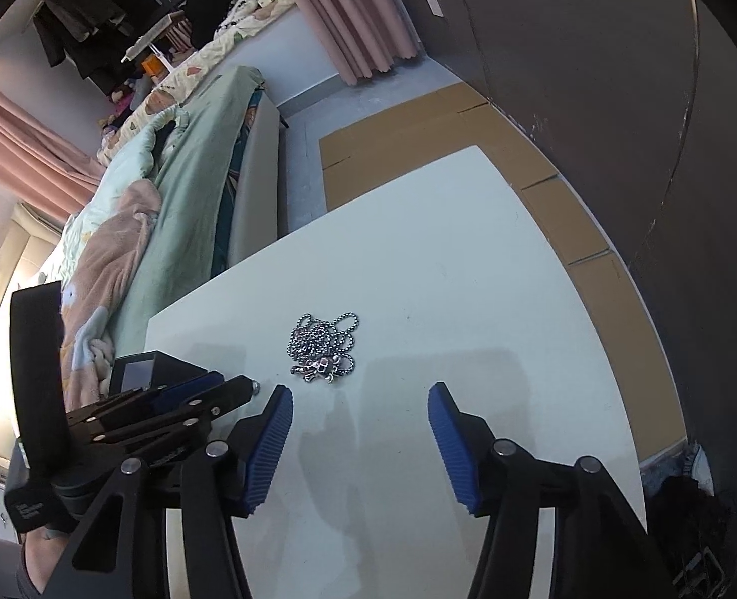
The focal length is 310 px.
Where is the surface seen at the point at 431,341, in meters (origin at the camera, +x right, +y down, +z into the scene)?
(0.039, 0.025, 0.186)

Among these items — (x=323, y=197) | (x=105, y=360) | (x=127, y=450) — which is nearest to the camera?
(x=127, y=450)

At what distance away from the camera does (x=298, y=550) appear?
155 millimetres

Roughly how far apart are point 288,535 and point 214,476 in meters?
0.156

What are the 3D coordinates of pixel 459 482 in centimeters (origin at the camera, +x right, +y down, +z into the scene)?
(2.5, 4.8, 6.9)

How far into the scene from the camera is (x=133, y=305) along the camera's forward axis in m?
0.406

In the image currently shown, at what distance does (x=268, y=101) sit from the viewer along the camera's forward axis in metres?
1.238

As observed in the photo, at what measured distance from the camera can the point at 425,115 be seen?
3.292ft

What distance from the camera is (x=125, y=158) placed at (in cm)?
64.9

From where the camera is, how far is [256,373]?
0.767ft

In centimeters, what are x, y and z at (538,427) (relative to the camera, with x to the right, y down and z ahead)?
(9.1, 6.7, 13.6)

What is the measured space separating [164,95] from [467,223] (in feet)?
5.972

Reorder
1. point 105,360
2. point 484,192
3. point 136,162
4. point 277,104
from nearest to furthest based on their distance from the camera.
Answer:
point 484,192, point 105,360, point 136,162, point 277,104

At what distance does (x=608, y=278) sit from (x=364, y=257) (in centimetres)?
61.5

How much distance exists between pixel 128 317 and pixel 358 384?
0.442 meters

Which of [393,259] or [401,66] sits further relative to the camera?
[401,66]

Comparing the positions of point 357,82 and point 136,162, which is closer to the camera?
point 136,162

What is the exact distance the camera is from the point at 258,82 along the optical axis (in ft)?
3.776

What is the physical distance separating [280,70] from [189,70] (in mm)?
498

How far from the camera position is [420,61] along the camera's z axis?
1.248 m

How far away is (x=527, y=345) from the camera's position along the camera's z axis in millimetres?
157

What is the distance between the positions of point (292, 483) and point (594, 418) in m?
0.194

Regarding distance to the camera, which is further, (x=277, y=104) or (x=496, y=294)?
(x=277, y=104)
